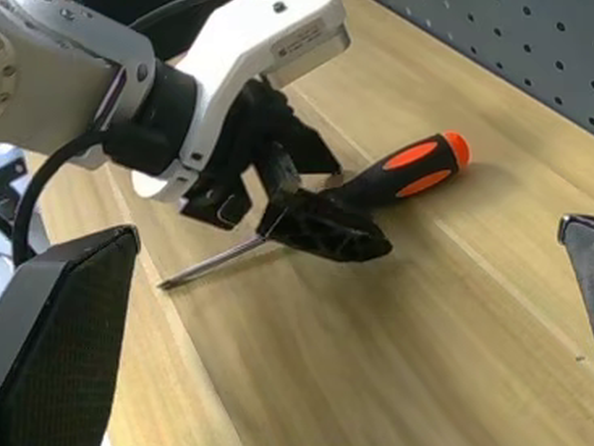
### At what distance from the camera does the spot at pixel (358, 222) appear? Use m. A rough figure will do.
~0.30 m

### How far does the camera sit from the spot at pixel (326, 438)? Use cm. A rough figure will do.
~29 cm

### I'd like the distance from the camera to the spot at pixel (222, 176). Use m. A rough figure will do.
~0.28 m

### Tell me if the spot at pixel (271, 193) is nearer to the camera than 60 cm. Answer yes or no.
yes

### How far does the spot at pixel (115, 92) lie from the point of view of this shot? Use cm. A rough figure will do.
~25 cm

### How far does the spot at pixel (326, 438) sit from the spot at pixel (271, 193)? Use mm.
~111 mm

